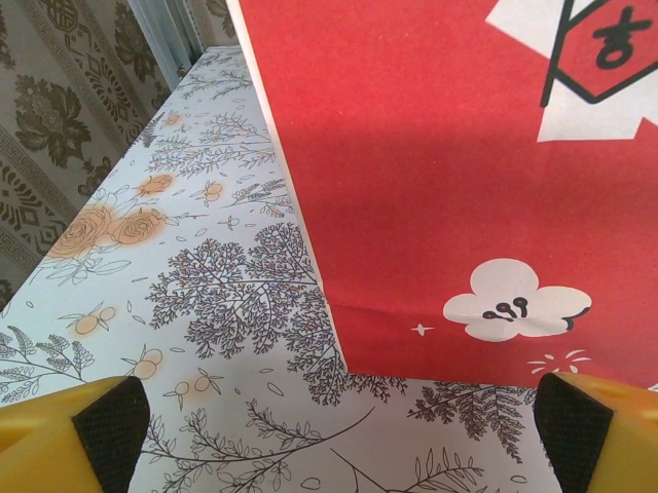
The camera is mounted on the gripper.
How far from the camera would you say pixel (377, 323) is? Answer in meters. Round it. Answer: 0.13 meters
How far from the camera would you say pixel (399, 161) is? Answer in meters. Round it. Answer: 0.08 meters
How far from the camera would you say pixel (151, 326) is? Answer in meters. Round it. Answer: 0.20 meters
